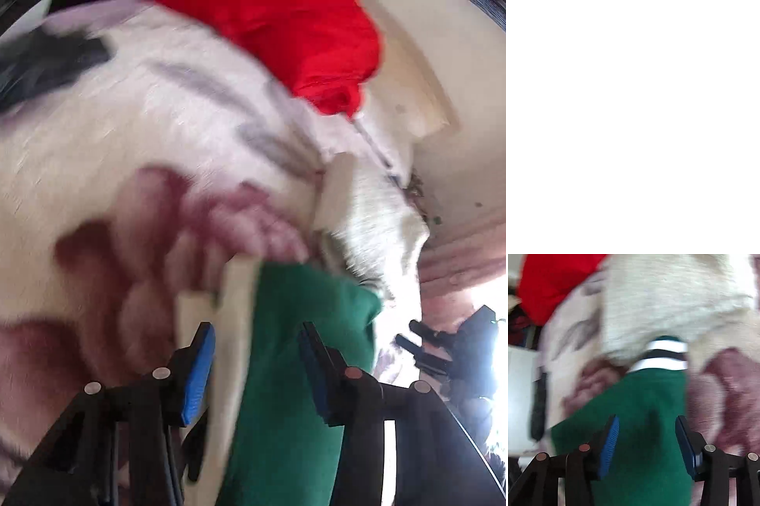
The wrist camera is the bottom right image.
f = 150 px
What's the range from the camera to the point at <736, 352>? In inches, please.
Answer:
8.3 inches.
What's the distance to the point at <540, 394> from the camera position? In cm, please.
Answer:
56.7 centimetres.
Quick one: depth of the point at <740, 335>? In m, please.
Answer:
0.208 metres.
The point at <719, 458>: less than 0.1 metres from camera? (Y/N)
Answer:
Y.
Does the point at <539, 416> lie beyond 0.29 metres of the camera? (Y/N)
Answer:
Y.
